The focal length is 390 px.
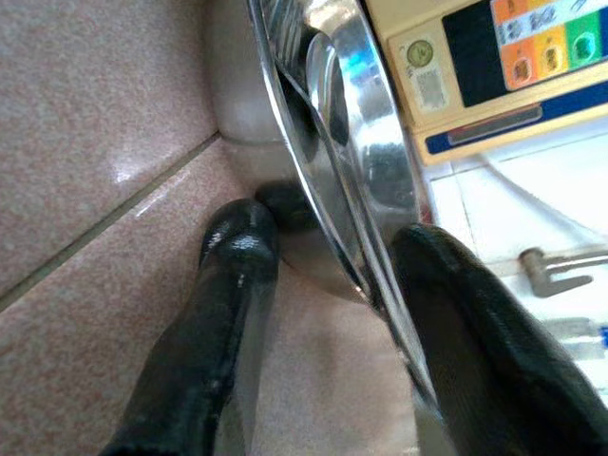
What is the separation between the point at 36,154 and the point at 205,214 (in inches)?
1.64

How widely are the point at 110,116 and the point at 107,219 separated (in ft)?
0.07

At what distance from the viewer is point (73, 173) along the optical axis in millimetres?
71

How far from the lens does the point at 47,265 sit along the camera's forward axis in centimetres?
6.4

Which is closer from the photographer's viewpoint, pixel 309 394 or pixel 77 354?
pixel 77 354

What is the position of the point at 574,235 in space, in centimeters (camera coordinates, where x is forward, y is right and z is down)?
(52.0, 36.8, 1.1)

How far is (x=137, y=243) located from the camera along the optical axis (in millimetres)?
80

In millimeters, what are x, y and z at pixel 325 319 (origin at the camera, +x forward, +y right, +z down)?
(149, 7, 36)

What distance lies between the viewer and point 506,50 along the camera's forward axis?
27.1cm

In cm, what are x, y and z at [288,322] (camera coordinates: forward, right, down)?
(12.5, -0.6, 3.1)

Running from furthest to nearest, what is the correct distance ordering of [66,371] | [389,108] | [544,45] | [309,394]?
[544,45], [389,108], [309,394], [66,371]

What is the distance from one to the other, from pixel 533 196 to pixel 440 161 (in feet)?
0.75

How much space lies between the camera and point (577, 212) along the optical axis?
1.641ft

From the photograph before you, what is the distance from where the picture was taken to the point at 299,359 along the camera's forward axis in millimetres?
127

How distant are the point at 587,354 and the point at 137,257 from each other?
26.64 inches

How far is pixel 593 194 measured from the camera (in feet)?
1.58

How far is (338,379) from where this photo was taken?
0.491ft

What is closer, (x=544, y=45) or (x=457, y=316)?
(x=457, y=316)

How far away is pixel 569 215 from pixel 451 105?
12.12 inches

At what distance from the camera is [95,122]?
7.6 centimetres

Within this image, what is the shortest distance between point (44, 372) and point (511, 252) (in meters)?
0.60

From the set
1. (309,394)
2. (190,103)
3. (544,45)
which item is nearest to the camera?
(190,103)
